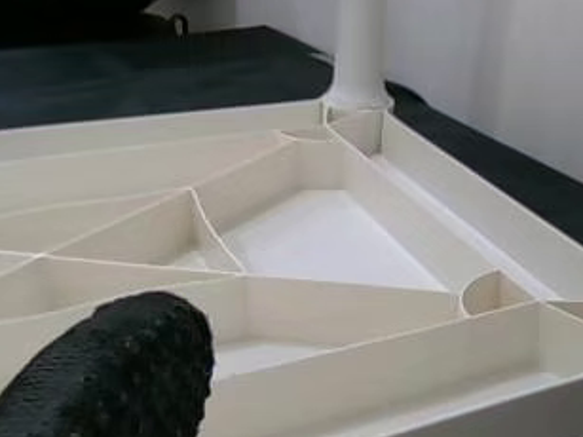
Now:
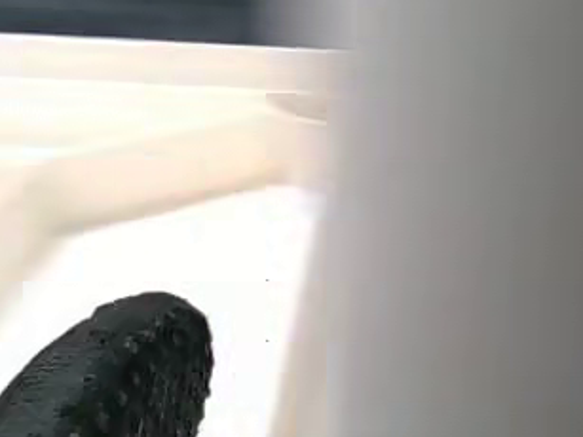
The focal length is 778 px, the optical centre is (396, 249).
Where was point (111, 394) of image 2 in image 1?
on the gripper
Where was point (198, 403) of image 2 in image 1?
on the gripper
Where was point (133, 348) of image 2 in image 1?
on the gripper
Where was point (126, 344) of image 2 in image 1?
on the gripper
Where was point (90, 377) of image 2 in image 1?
on the gripper
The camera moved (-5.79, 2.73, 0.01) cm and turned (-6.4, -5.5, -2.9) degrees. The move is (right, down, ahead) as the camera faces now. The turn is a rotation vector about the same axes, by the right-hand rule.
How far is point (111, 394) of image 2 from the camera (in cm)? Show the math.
In image 1: it moves with the camera, so can't triangulate
Depth by eye ≈ 7.2 cm
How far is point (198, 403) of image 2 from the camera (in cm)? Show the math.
In image 1: it moves with the camera, so can't triangulate
Depth by eye ≈ 9.6 cm
